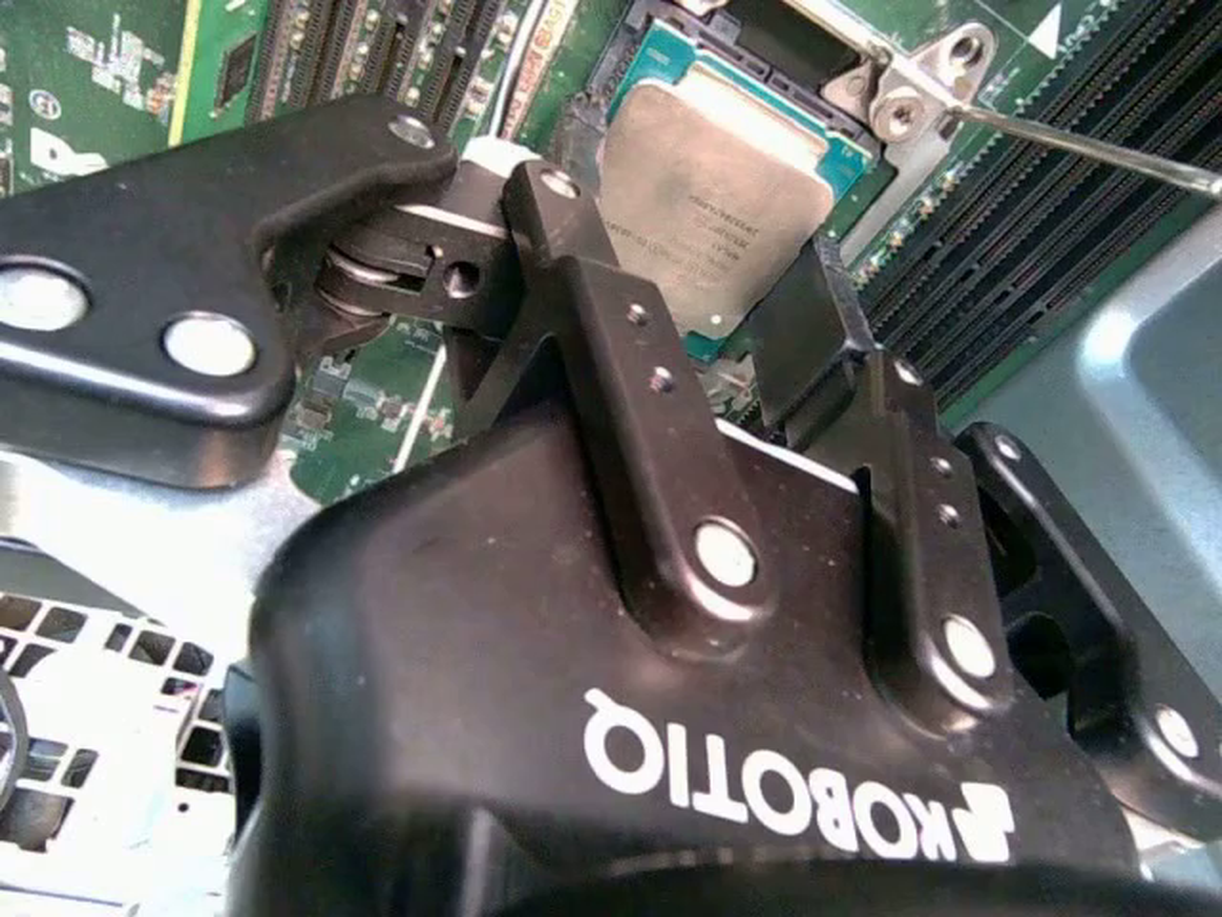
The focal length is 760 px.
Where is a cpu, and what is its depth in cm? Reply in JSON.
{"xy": [736, 182], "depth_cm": 13.4}
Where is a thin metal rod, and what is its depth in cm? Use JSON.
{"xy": [1089, 151], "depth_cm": 10.4}
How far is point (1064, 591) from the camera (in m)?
0.096
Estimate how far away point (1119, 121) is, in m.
0.133
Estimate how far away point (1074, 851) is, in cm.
6.6
